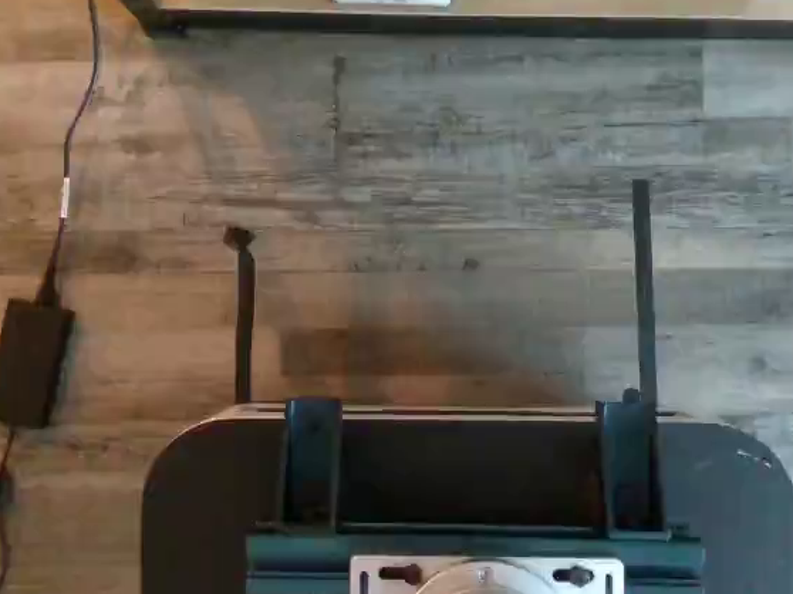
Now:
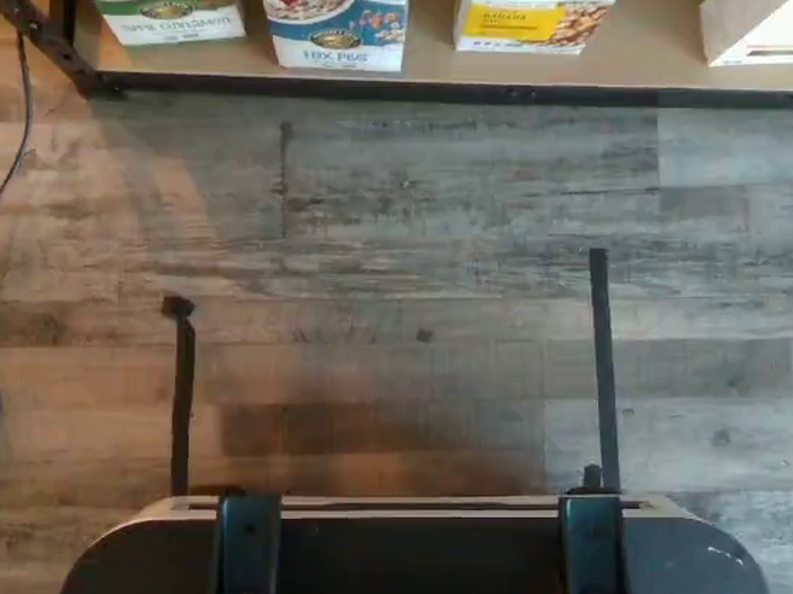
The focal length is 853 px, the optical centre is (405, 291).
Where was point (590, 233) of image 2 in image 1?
[633, 165]
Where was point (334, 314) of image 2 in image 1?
[385, 244]
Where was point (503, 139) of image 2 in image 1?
[549, 73]
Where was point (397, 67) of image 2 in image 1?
[446, 1]
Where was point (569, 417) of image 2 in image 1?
[610, 343]
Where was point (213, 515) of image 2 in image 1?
[281, 415]
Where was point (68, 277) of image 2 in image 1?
[137, 209]
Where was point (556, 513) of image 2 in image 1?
[594, 418]
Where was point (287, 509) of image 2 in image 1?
[347, 412]
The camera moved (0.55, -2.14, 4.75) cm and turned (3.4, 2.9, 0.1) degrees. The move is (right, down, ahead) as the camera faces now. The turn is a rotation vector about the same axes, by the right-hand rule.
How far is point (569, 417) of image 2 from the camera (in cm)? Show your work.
Match in image 1: (610, 343)
Lens distortion: small
With the camera's turn undone = (610, 343) rotated by (-3.4, -2.9, -0.1) degrees = (566, 393)
Parallax in y = 393 − 417 = -24 px
Pixels from centre = 393 − 291 = 102 px
Depth = (focal length × move down − pixels from centre × move ahead) / parallax = (853 × (-2.14) − 102 × 4.75) / (-24) = (-1825.42 − 484.5) / (-24) = -2309.92 / (-24) = 96.2 cm
